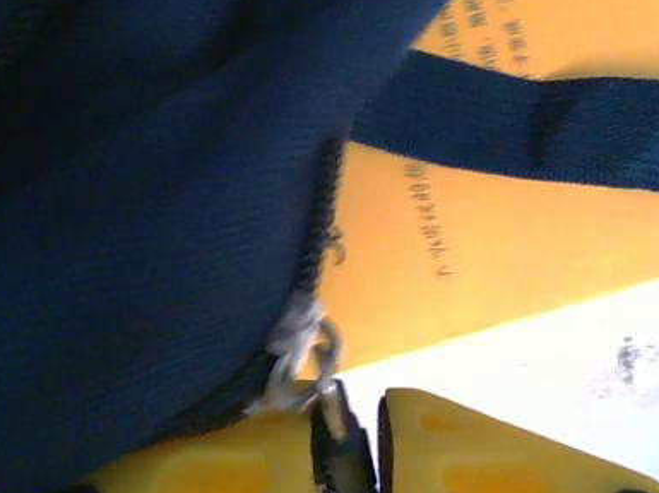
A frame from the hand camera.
Q1. If each half of the frame held a separate inventory, which half's inventory, right or left, would be missing the student bag seen at (74, 100)?
A1. Right

Q2. Which direction, left or right, would a camera pan that heads toward the student bag seen at (74, 100)?
A2. Left

